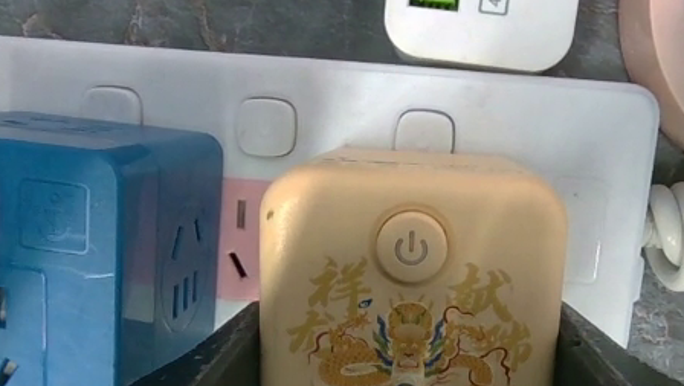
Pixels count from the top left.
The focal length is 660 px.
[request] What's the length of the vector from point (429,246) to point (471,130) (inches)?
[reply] I get 2.5 in.
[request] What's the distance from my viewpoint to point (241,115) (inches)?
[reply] It's about 7.1 in away.
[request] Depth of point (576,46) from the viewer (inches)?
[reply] 7.6 in, roughly.
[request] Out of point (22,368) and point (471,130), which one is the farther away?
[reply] Point (471,130) is the farther one.
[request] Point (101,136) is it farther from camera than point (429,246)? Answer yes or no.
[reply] Yes.
